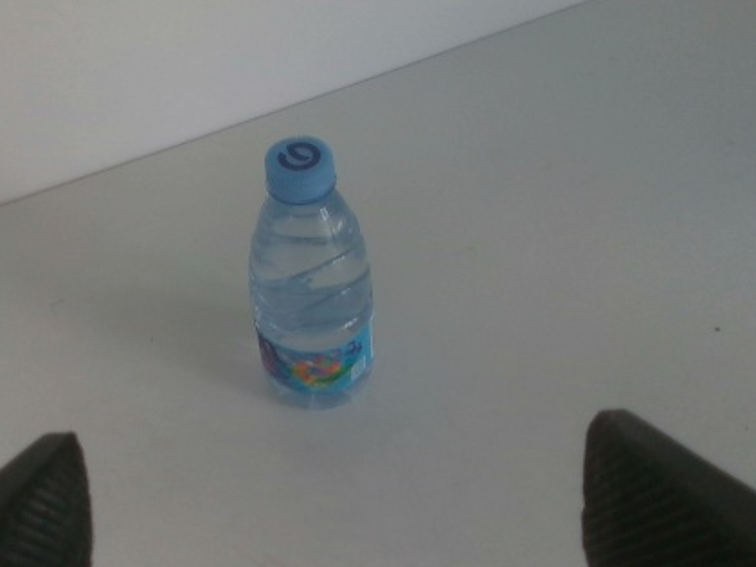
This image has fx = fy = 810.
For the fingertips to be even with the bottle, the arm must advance 26 centimeters.
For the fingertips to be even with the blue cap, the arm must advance 25 centimeters.
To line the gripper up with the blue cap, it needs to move 1 centimeter left.
